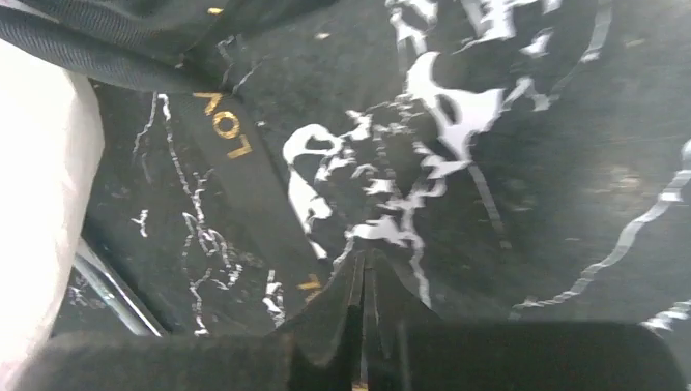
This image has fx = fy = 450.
Q1. The spot at [28, 112] is how far from the camera? Tell me briefly.
A1. The spot at [28, 112] sits 146 mm from the camera.

Q2. Could you figure out which of the spot at [415, 176] and the spot at [432, 25] is farther away? Use a full sentence.
A2. Comparing the spot at [432, 25] and the spot at [415, 176], the more distant object is the spot at [415, 176].

Q3. What's the camera's distance to the spot at [166, 163]? Use a full sentence.
A3. The spot at [166, 163] has a depth from the camera of 184 mm.

